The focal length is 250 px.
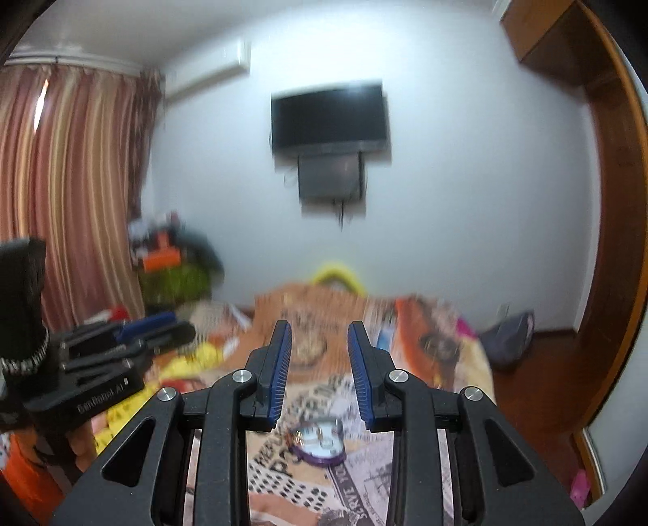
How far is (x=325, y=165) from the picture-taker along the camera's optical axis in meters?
1.418

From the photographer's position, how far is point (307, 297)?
937mm

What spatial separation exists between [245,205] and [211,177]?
396 mm

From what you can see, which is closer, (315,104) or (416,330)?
(416,330)

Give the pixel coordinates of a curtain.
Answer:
(73, 194)

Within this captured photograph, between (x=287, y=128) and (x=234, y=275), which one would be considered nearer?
(x=287, y=128)

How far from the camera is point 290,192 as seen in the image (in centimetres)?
160.1

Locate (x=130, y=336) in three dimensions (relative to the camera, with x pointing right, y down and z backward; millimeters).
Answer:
(-146, 54, -152)

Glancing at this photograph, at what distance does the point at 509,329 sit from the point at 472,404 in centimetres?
163.0

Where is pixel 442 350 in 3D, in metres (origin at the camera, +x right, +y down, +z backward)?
(0.396, 0.261, -0.684)

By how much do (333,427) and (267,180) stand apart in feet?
5.147

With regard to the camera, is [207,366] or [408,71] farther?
[408,71]

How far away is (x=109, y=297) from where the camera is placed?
4.691 ft

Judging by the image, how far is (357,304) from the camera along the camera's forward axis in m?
0.973

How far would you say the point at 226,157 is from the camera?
1.662 metres

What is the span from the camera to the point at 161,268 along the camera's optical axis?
4.909 feet

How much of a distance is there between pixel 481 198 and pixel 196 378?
167.3 centimetres

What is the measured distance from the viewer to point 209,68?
53.38 inches
